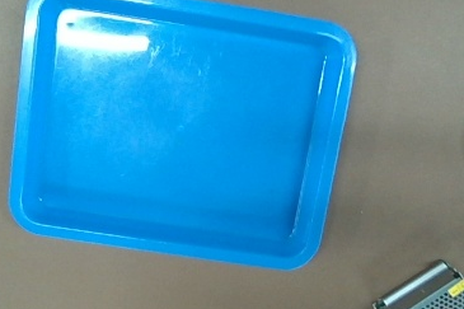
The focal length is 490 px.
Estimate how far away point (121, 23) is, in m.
0.512
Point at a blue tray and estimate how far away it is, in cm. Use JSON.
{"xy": [179, 121], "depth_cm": 53.2}
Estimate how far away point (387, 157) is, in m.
0.547
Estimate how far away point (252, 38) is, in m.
0.519
